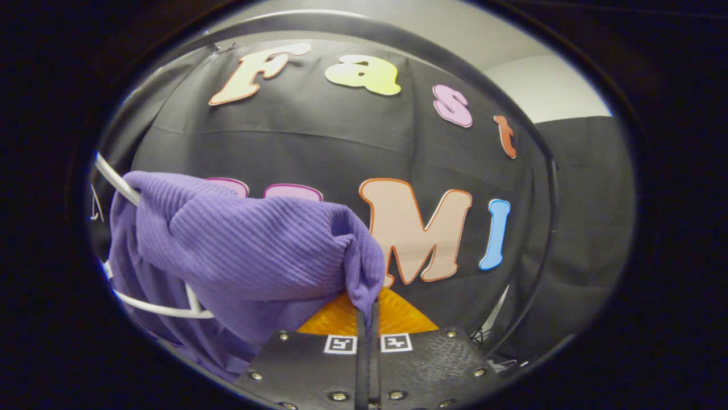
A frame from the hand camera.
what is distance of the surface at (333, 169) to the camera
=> Looking through the camera, the surface at (333, 169) is about 37.0 centimeters away.
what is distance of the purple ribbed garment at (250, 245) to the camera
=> Looking through the camera, the purple ribbed garment at (250, 245) is about 8.4 centimeters away.
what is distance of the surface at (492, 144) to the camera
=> Looking through the camera, the surface at (492, 144) is about 59.1 centimeters away.
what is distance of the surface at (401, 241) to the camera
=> Looking through the camera, the surface at (401, 241) is about 39.9 centimeters away.
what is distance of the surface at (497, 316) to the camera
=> Looking through the camera, the surface at (497, 316) is about 74.1 centimeters away.
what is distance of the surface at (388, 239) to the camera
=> Looking through the camera, the surface at (388, 239) is about 38.8 centimeters away.
